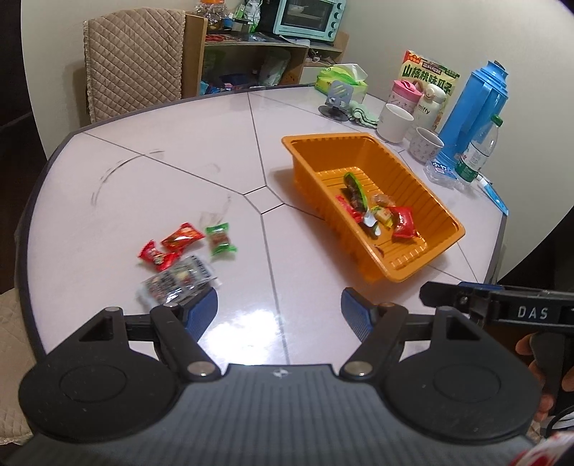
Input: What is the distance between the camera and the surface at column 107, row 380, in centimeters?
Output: The camera is 4.7 centimeters from the surface at column 107, row 380.
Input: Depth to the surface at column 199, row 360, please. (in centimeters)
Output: Somewhere near 6.3 centimeters.
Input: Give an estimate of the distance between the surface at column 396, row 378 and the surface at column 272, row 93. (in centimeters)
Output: Somewhere around 75.6 centimeters.
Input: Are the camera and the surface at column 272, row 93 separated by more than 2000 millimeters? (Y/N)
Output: N
